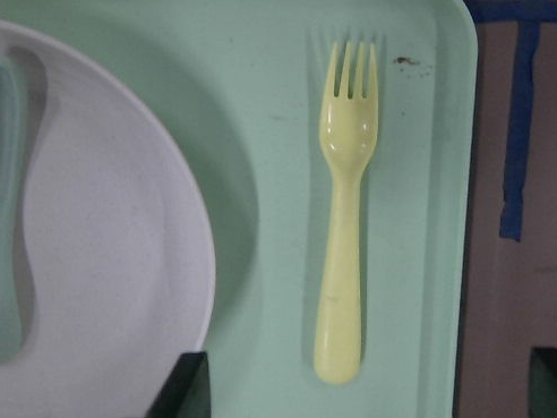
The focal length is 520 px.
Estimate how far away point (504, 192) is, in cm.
24.2
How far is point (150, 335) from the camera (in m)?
0.249
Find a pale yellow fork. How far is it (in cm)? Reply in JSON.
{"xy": [349, 118], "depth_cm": 22.3}
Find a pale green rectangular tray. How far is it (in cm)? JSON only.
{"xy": [220, 47], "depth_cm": 22.7}
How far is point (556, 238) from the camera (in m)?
0.246
